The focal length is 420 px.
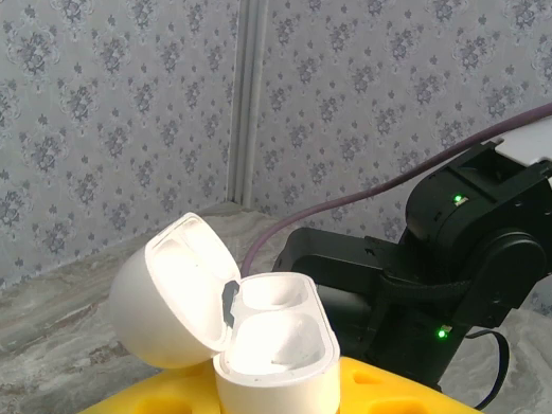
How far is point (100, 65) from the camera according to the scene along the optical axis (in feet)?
2.00

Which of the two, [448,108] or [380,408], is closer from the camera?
[380,408]

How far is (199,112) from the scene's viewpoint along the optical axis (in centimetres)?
81.6

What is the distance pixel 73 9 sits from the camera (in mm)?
558

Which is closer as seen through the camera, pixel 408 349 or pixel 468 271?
pixel 468 271

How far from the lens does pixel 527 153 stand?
0.22 metres

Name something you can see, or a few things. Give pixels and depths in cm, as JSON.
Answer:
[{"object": "charging case", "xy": [276, 346], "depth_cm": 7.4}]

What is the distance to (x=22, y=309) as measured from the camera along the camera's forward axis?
0.51 m

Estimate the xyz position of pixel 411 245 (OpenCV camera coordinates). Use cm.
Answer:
(9.0, 2.5, 27.4)

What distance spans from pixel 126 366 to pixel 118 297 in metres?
0.43

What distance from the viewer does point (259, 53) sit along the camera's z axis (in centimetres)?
85.9

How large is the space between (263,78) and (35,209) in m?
0.51

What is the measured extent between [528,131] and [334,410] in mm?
232

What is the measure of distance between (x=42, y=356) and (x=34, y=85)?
13.37 inches

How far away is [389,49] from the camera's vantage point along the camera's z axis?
73.0 centimetres

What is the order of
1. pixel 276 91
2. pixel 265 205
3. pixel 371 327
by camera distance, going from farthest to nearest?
pixel 265 205
pixel 276 91
pixel 371 327

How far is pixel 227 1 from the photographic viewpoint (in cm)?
79.8

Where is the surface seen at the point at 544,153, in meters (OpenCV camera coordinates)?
(0.139, -0.028, 0.216)
